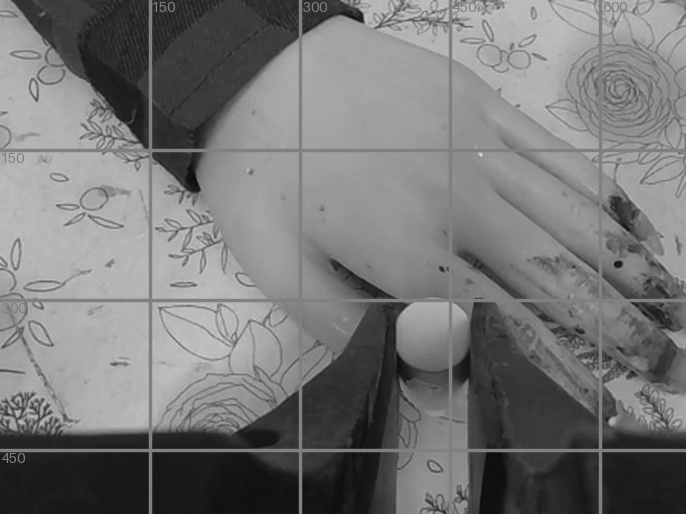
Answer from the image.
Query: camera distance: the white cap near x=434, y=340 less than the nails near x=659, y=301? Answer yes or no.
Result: yes
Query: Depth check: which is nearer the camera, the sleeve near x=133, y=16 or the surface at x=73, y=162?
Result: the sleeve near x=133, y=16
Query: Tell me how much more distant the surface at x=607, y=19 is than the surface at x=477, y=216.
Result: approximately 5.9 centimeters
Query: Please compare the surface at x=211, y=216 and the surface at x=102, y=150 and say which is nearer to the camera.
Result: the surface at x=211, y=216
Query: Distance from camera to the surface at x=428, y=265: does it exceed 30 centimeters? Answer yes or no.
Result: no
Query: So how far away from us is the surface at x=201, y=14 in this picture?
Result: approximately 18.1 centimeters
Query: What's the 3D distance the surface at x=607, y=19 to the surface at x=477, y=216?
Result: approximately 11.5 centimeters
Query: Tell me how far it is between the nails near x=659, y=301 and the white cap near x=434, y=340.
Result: approximately 9.0 centimeters
